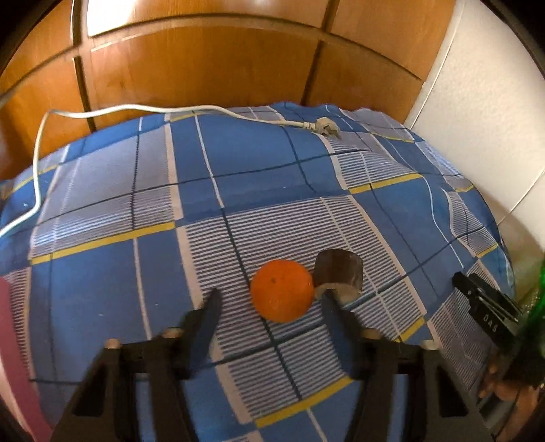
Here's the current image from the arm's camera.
In this picture, how far from the camera is the point at x=364, y=188? Write numbers in words.
nine inches

More than 5 inches between the camera and the plug near x=327, y=126? Yes or no?
yes

Is it the orange near x=282, y=291 or the point at x=437, y=239 that's farther from the camera?
the point at x=437, y=239

